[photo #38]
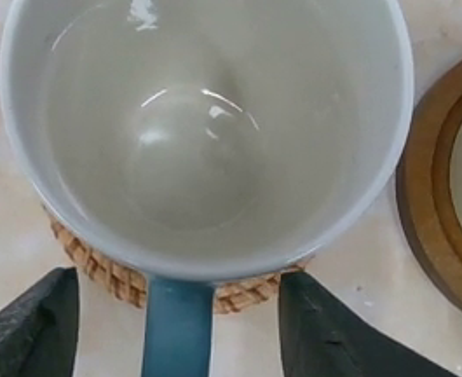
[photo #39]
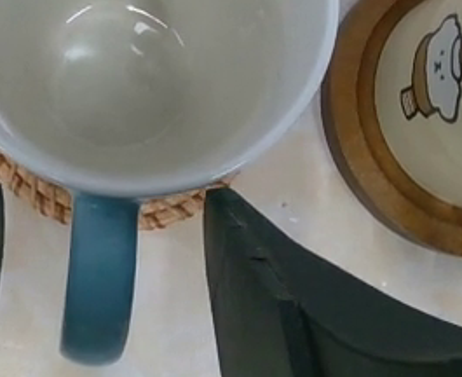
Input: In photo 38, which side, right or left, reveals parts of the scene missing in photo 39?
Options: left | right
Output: left
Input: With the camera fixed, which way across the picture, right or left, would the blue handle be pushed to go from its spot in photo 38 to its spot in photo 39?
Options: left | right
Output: left
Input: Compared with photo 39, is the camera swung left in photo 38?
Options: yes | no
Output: yes
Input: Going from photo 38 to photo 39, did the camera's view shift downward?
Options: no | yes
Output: yes
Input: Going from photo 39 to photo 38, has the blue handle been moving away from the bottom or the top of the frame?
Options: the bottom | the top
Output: the top
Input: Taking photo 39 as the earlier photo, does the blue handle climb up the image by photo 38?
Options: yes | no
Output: no
